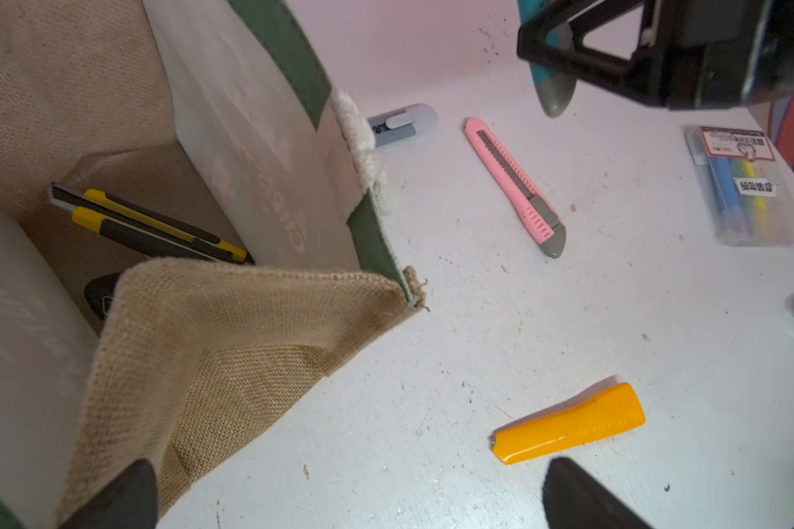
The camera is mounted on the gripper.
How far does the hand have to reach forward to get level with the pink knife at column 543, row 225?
That'd be 29.8 cm.
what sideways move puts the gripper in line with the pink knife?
Probably 19.0 cm right.
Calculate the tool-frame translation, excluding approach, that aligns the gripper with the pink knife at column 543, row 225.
Move the gripper 19.0 cm right and 6.2 cm down.
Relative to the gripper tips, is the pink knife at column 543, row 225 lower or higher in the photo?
In the photo, the pink knife at column 543, row 225 appears higher than the gripper tips.
